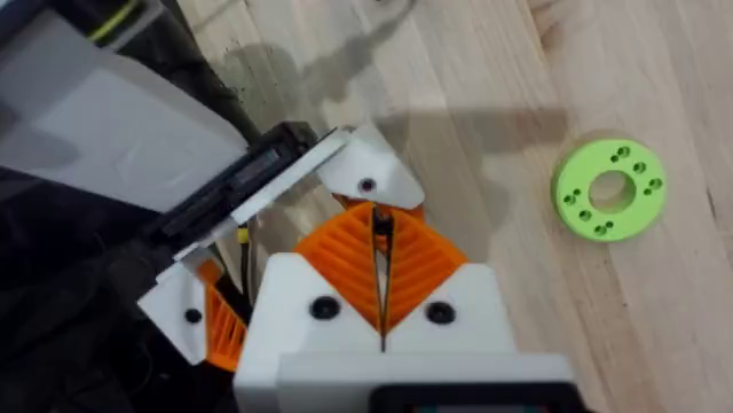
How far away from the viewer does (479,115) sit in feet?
1.236

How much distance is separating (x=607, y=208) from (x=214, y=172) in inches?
13.07

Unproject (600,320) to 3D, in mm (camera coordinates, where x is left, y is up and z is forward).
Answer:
(-218, -114, 397)

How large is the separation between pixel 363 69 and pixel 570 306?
0.296 metres

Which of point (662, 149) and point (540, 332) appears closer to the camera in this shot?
point (662, 149)

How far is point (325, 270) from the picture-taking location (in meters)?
0.163

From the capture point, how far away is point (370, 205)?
18.4 cm

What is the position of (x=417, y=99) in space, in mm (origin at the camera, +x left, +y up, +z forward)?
(-42, 92, 381)

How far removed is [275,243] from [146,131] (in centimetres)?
26.6

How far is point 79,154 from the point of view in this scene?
16.1 cm

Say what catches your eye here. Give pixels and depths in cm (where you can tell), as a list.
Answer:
- white holder (367, 180): 23.2 cm
- bright green ring disc (609, 189)

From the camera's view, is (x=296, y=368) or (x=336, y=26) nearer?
(x=296, y=368)

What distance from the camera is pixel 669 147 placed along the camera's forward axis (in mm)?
361

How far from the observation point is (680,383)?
0.398 metres

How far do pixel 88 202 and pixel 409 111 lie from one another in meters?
1.372

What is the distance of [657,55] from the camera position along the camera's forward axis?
0.348 m

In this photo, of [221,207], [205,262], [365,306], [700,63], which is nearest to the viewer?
[365,306]

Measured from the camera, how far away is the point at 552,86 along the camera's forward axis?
1.194 ft
